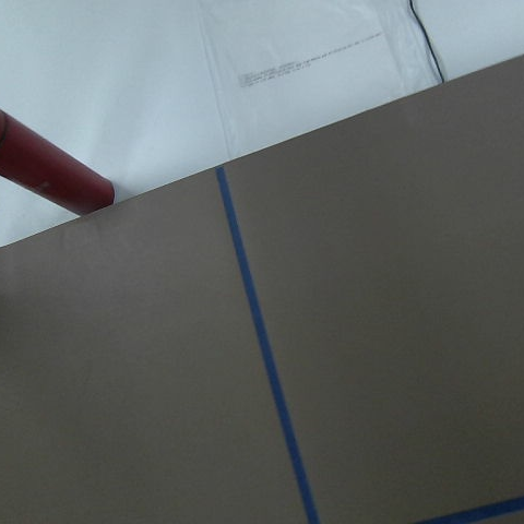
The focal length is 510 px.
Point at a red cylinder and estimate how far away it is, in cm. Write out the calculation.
Pixel: (30, 164)
Endpoints: (12, 180), (41, 136)
Span in pixels = sqrt((41 - 12)**2 + (180 - 136)**2) = 53 px
True span ~ 5.9 cm
Depth = focal length * true span / span in pixels = 510 * 5.9 / 53 = 56.8 cm
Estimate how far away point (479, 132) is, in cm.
50.1
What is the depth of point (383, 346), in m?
0.47
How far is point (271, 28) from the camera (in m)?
0.72
